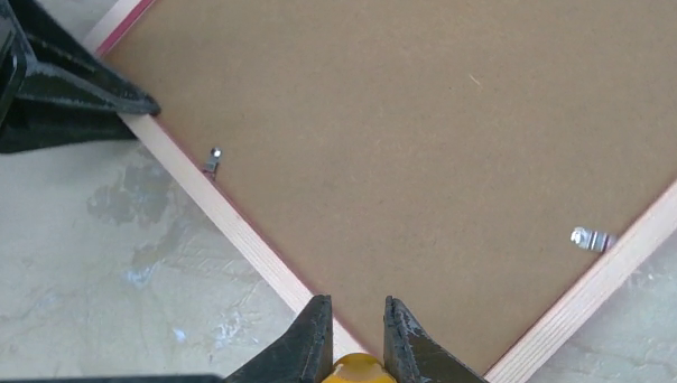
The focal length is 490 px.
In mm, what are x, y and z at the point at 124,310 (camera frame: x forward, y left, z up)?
(300, 130, -73)

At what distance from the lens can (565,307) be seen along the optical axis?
0.724 feet

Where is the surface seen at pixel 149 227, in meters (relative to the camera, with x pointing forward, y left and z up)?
(0.308, 0.117, -0.023)

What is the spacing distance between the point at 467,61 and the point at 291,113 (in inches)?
4.00

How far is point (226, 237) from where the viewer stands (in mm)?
291

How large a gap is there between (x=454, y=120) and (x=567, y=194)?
0.07 m

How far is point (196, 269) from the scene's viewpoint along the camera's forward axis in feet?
0.96

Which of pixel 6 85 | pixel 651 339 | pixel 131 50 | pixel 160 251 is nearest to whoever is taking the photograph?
pixel 651 339

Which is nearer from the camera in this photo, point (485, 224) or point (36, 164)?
point (485, 224)

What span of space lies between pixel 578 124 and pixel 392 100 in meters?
0.10

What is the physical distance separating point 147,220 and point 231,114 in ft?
0.28

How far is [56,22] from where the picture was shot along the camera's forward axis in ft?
0.92

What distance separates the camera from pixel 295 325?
0.377 ft

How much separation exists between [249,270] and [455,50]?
0.17 m

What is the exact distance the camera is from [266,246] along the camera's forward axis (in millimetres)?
275

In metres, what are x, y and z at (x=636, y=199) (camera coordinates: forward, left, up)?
(0.223, -0.142, -0.004)

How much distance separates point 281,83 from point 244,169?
0.180 ft

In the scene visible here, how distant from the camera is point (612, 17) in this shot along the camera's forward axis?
0.24 meters

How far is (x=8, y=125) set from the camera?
257mm

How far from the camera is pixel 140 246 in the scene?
0.31m

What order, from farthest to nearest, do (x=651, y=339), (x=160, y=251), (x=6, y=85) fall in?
(x=160, y=251)
(x=6, y=85)
(x=651, y=339)

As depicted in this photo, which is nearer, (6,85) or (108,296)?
(6,85)
